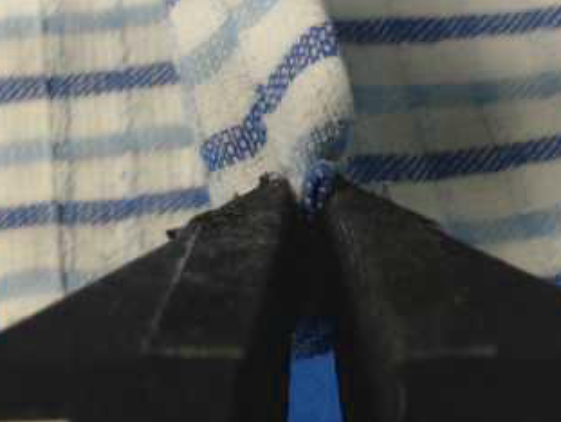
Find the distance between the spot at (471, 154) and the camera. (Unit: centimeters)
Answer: approx. 21.4 centimeters
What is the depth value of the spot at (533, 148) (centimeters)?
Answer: approx. 21.5 centimeters
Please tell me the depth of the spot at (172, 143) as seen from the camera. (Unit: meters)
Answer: approx. 0.219 meters
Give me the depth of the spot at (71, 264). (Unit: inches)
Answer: approx. 8.4 inches
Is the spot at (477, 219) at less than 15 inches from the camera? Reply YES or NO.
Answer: YES
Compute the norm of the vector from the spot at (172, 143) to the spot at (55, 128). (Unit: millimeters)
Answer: approx. 22 millimeters
